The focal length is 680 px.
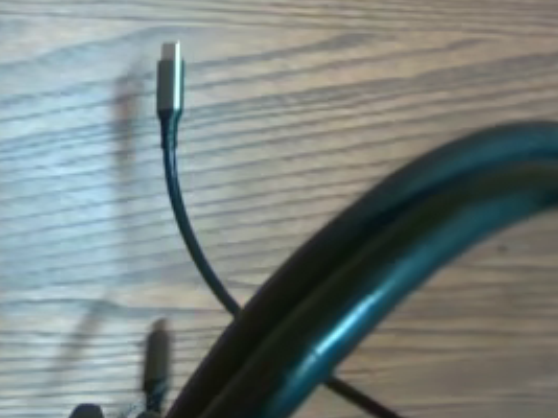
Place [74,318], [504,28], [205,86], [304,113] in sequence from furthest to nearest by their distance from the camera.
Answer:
1. [504,28]
2. [304,113]
3. [205,86]
4. [74,318]

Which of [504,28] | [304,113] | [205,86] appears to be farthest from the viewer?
[504,28]

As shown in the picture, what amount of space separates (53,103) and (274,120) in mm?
109

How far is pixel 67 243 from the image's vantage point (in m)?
0.292

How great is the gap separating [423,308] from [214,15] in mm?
185

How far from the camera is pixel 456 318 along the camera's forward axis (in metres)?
0.386

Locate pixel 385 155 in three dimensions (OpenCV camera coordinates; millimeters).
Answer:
(52, -28, 370)

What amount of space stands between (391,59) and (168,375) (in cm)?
19.9

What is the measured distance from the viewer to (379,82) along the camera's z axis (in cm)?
37.0

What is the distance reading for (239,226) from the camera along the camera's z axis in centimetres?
33.1

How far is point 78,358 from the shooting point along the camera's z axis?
0.292 metres

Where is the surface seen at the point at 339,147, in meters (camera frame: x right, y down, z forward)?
(0.029, -0.031, 0.358)

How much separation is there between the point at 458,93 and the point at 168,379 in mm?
218

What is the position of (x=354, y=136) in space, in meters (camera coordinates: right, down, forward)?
(0.036, -0.037, 0.362)

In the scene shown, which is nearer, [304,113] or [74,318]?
[74,318]

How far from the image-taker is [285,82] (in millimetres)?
345

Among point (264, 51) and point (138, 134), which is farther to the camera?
point (264, 51)

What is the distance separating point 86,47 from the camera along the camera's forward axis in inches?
11.76

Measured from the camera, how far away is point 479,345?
39.3 cm

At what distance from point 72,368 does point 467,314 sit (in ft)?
0.698

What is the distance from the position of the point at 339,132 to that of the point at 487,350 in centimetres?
14.4

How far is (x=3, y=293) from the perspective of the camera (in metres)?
0.278

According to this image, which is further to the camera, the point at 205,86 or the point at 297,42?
the point at 297,42
